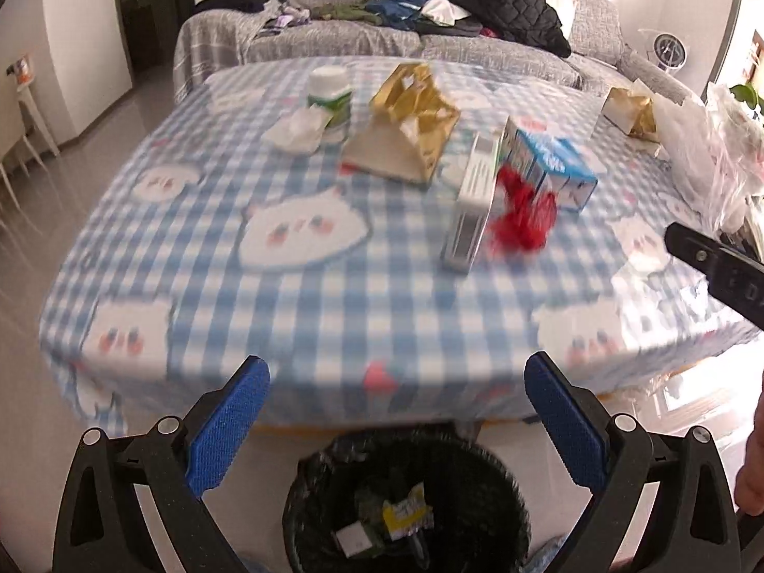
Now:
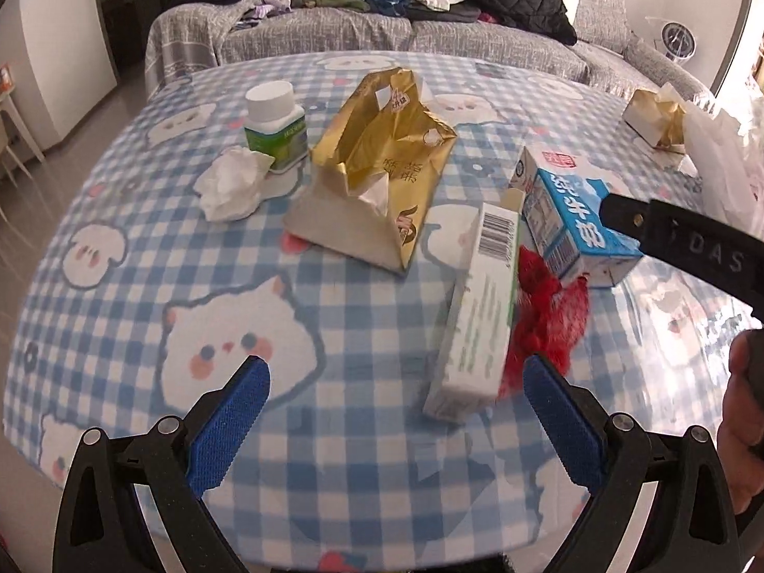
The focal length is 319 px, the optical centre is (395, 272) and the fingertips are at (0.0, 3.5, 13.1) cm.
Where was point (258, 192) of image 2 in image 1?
[320, 137]
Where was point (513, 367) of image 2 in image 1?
[502, 237]
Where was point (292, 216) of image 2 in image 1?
[349, 149]
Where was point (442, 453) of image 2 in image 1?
[459, 291]
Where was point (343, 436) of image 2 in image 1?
[386, 275]
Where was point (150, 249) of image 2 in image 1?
[226, 174]
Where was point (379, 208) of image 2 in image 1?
[413, 137]
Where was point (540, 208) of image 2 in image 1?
[520, 153]
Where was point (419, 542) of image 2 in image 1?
[447, 353]
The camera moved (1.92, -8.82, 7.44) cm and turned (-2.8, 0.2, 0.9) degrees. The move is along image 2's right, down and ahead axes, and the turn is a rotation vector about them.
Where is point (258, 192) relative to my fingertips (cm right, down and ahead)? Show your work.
Match in image 1: (320, 137)
Lens distortion: too large to triangulate
Estimated depth ≈ 20.6 cm
Right of the camera ≈ -9.7 cm
Down from the camera ≈ -5.7 cm
From the fingertips = (right, down, depth) - fingertips = (-9.7, -5.7, 20.6) - (0.0, 3.5, 13.1) = (-9.7, -9.2, 7.5) cm
Between the fingers? no
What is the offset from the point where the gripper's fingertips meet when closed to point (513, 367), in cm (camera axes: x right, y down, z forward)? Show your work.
Match in image 1: (502, 237)
Lens distortion: small
Corrected for the turn = (502, 237) rotated by (2.8, -0.2, -0.9) degrees = (501, 219)
Shift in y = 219 - 367 = -148 px
Pixels from centre = 219 - 272 = -53 px
Depth = (focal length * move down - pixels from centre * move ahead) / shift = (319 * (-8.82) - (-53) * 7.44) / (-148) = (-2813.58 - (-394.32)) / (-148) = -2419.26 / (-148) = 16.3 cm
Right of the camera ≈ 6.6 cm
Down from the camera ≈ 5.3 cm
From the fingertips = (right, down, depth) - fingertips = (6.6, 5.3, 16.3) - (0.0, 3.5, 13.1) = (6.6, 1.8, 3.2) cm
Between the fingers? no
